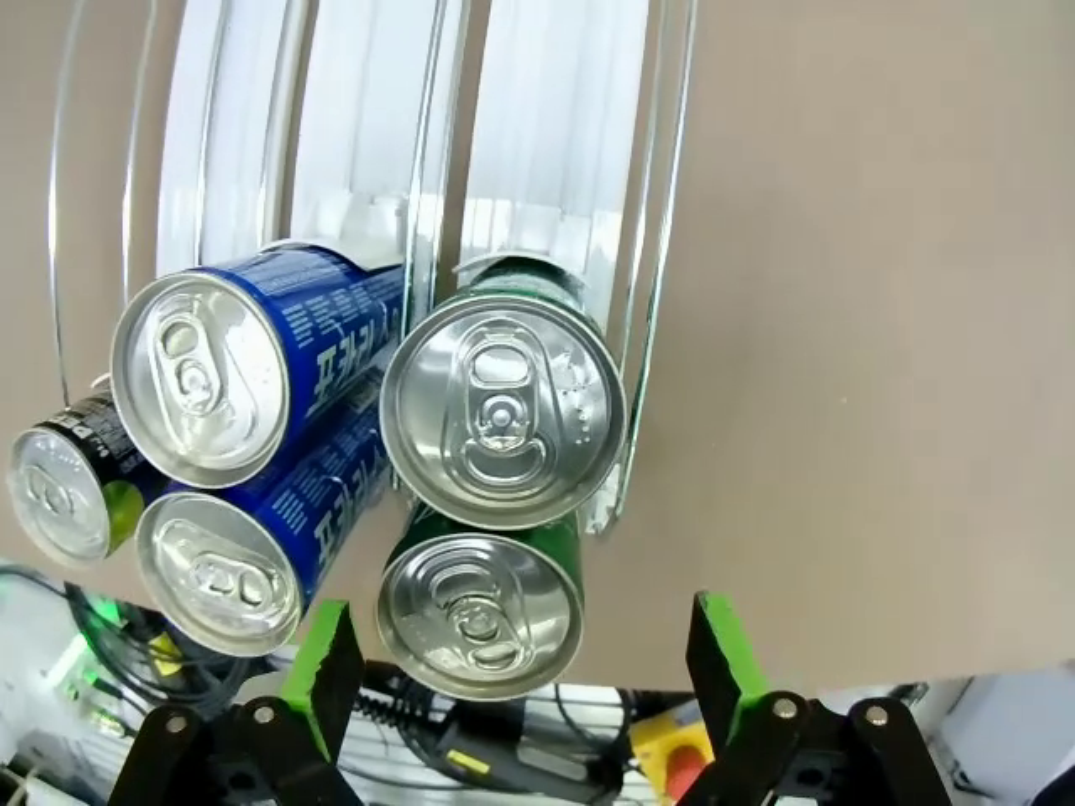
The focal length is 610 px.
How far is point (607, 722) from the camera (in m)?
0.523
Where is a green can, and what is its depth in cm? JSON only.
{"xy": [479, 605], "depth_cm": 13.9}
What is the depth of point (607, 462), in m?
0.129
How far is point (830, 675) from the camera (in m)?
0.326
